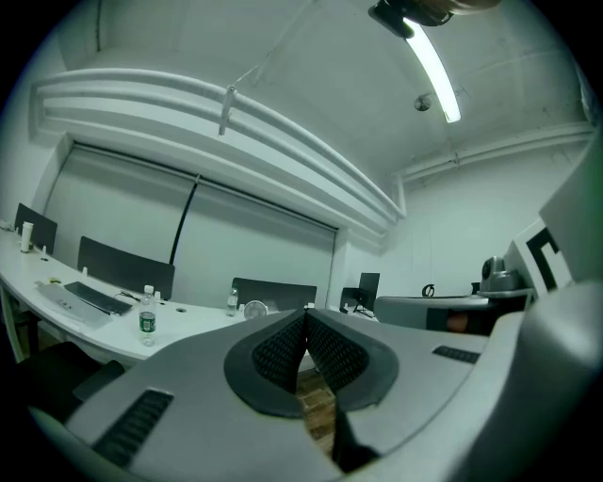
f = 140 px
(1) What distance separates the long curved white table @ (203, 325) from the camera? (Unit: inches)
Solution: 22.3 inches
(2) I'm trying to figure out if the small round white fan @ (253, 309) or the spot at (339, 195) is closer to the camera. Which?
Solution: the small round white fan @ (253, 309)
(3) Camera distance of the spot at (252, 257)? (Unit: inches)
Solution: 51.3 inches
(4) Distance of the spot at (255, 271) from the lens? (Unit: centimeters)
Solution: 130.0 centimeters
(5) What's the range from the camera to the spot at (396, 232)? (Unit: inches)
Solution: 88.1 inches
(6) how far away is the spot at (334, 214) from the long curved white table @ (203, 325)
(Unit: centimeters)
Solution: 163.5 centimeters
